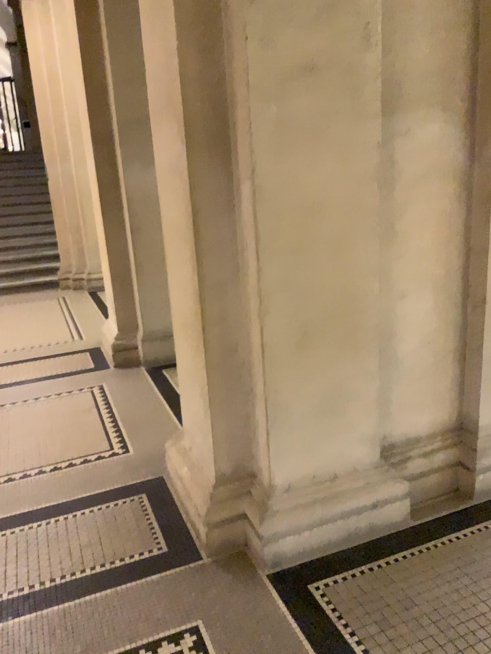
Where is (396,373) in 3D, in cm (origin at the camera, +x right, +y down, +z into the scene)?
(68, 24, 245)

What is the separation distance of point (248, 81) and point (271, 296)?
747 mm

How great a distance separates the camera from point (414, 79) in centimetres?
215

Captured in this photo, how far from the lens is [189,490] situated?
2580mm

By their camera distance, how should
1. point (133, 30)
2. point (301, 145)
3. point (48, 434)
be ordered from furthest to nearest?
point (133, 30), point (48, 434), point (301, 145)

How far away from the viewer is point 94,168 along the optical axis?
14.6 ft

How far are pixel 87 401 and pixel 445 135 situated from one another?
2.91 m

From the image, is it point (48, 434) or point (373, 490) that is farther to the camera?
point (48, 434)

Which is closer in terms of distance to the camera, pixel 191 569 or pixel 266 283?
pixel 266 283

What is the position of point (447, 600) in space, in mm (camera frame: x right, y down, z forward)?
(732, 1012, 1978)

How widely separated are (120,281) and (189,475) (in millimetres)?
2380

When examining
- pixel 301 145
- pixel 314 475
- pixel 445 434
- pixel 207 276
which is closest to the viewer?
pixel 301 145

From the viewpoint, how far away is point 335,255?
2094 millimetres

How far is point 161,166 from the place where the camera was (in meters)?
2.14

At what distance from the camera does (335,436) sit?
7.55ft

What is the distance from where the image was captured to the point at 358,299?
2178 mm

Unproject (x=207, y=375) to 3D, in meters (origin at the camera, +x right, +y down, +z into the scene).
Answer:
(-0.15, 0.22, 2.21)

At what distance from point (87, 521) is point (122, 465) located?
1.65 ft

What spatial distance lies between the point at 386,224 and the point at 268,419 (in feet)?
2.98

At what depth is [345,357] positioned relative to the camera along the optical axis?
7.31 ft

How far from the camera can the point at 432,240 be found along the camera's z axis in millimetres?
2363

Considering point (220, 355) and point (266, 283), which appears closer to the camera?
point (266, 283)

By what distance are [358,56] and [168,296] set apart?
3.99 feet
